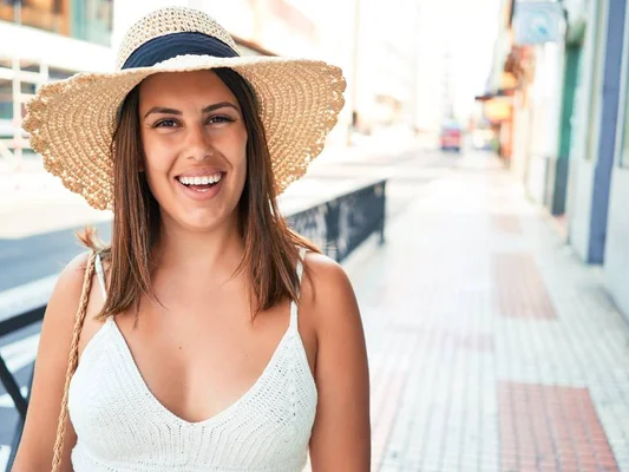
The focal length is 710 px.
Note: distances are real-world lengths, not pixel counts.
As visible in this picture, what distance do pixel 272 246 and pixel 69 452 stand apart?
0.70 m

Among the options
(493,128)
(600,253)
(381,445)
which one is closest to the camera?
(381,445)

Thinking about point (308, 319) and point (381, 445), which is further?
point (381, 445)

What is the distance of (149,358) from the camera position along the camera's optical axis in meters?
1.57

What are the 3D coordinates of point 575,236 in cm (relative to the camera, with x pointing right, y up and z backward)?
(388, -1, -1062)

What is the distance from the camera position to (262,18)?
130ft

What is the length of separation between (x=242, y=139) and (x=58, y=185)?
18860 millimetres

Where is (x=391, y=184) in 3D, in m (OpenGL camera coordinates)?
(2.67, 1.79, -24.68)

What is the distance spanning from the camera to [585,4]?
34.6 ft

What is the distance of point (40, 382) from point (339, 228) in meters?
6.80

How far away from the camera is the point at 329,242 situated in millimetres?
7716

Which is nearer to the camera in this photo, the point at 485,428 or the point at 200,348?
the point at 200,348

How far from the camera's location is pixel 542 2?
1293 cm

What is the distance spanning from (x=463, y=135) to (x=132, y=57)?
65.4 metres

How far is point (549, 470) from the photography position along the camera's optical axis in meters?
3.66

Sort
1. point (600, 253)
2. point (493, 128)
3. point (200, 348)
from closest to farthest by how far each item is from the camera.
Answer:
point (200, 348), point (600, 253), point (493, 128)

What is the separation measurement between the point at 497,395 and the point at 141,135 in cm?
371

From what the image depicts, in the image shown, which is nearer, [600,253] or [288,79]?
[288,79]

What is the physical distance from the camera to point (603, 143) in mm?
8970

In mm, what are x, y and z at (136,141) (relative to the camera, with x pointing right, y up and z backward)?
(-411, 219, -1624)

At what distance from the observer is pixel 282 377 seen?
1529 millimetres

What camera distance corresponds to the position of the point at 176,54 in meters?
1.49

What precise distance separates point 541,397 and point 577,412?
30 centimetres
